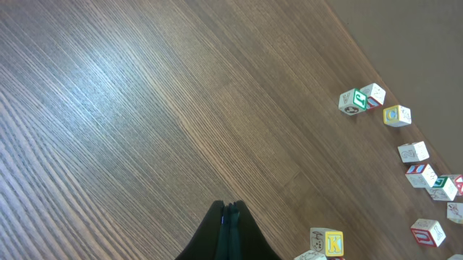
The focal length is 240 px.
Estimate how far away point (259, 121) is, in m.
0.34
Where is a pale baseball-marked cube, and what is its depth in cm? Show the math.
Position in the image: (428, 233)
Opposite edges: (426, 244), (430, 219)
Apparent span = √((430 − 426)² + (244 − 219)²) = 25 px
Actual span ≈ 4.0 cm
Distance from the camera = focal length × actual span / apparent span = 240 × 4.0 / 25 = 38.4 cm
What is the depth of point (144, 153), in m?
0.27
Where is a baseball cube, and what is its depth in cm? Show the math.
Position in the image: (327, 238)
Opposite edges: (310, 241), (343, 241)
Apparent span = 343 − 310 = 33 px
Actual span ≈ 4.1 cm
Distance from the camera = focal length × actual span / apparent span = 240 × 4.1 / 33 = 29.8 cm
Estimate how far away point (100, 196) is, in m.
0.24
